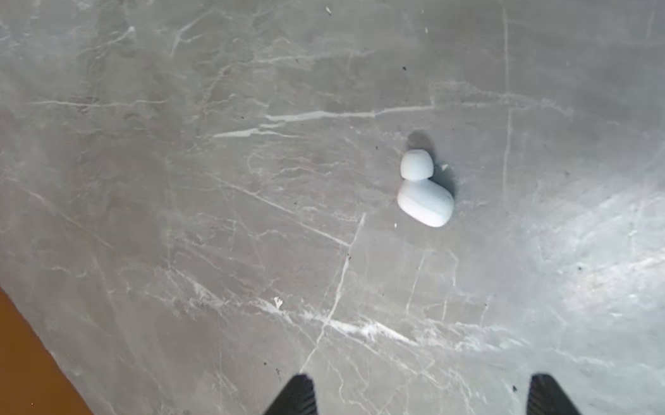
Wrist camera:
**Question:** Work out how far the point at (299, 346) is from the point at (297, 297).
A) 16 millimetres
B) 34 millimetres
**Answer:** B

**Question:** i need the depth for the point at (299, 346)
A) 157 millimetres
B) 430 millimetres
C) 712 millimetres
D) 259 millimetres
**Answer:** D

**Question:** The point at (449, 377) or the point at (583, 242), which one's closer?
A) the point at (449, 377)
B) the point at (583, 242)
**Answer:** B

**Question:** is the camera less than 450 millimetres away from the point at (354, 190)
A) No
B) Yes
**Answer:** B

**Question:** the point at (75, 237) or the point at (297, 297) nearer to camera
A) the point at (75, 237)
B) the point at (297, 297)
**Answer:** B

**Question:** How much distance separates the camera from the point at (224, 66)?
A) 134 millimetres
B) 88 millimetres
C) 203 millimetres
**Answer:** C

